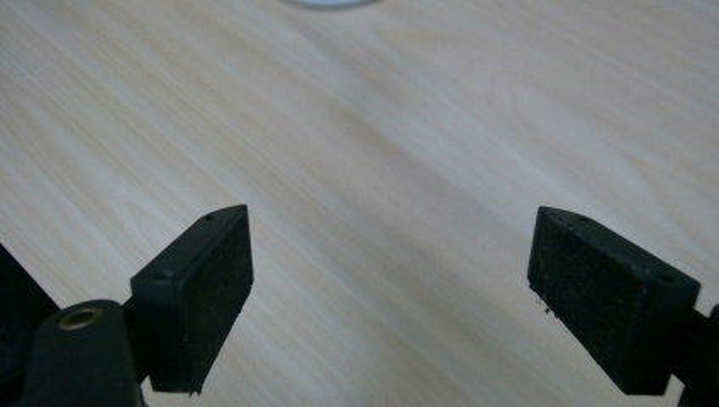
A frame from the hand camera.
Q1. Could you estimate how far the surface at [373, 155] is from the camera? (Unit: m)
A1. 0.210 m, roughly.

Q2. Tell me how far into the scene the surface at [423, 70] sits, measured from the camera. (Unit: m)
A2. 0.219 m from the camera.

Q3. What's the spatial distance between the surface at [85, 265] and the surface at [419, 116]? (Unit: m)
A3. approx 0.209 m

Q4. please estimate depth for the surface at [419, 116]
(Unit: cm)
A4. About 21.3 cm from the camera.

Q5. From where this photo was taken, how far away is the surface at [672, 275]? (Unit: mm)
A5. Around 65 mm.

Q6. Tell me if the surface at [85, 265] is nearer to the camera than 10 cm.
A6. no

